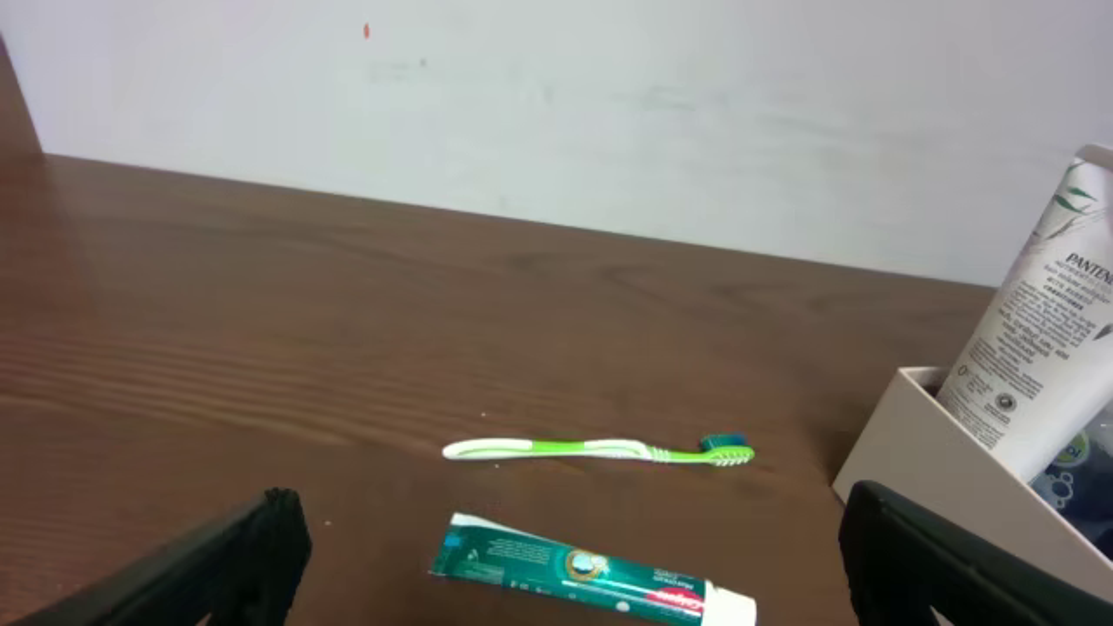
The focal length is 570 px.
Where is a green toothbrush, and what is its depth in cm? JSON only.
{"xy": [724, 449], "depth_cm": 35.0}
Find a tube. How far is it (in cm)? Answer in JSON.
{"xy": [496, 555], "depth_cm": 26.0}
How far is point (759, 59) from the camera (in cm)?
51.6
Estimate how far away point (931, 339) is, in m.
0.512
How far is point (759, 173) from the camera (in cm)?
57.3
